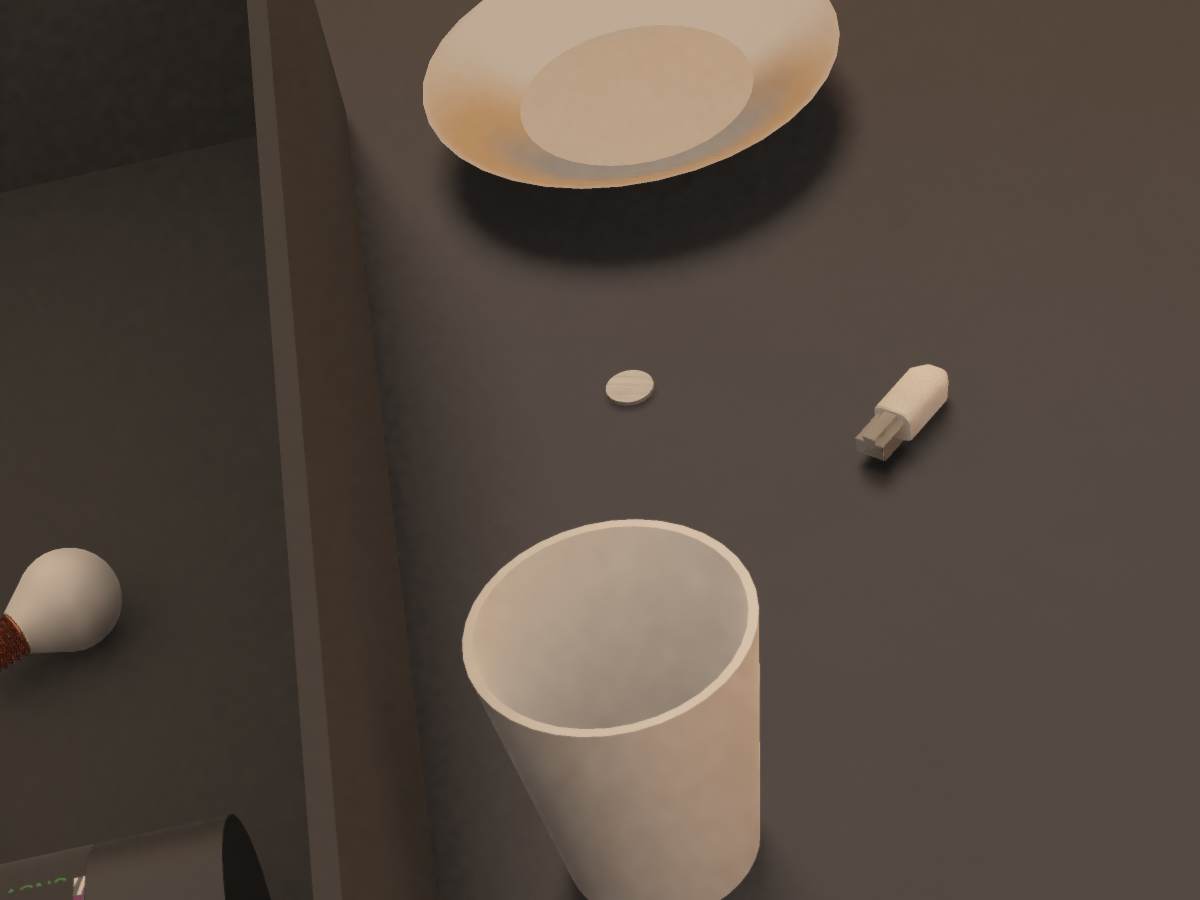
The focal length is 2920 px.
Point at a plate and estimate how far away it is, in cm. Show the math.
Pixel: (623, 84)
Endpoints: (423, 94), (814, 94)
Size in the image = 814 - 423 = 391 px
Actual size ≈ 16.6 cm
Distance = focal length × actual size / size in the image = 2920 × 16.6 / 391 = 124.0 cm
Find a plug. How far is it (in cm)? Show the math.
Pixel: (904, 411)
Endpoints: (885, 396), (921, 428)
Size in the image = √((921 - 885)² + (428 - 396)²) = 48 px
Actual size ≈ 1.7 cm
Distance = focal length × actual size / size in the image = 2920 × 1.7 / 48 = 103.4 cm
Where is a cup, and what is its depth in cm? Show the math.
Pixel: (620, 663)
Endpoints: (485, 709), (759, 709)
Size in the image = 759 - 485 = 274 px
Actual size ≈ 8.2 cm
Distance = focal length × actual size / size in the image = 2920 × 8.2 / 274 = 87.4 cm
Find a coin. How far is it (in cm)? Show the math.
Pixel: (629, 387)
Endpoints: (605, 388), (653, 388)
Size in the image = 653 - 605 = 48 px
Actual size ≈ 1.8 cm
Distance = focal length × actual size / size in the image = 2920 × 1.8 / 48 = 109.5 cm
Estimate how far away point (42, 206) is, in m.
1.235
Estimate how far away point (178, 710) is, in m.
0.997
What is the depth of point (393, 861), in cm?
82.3
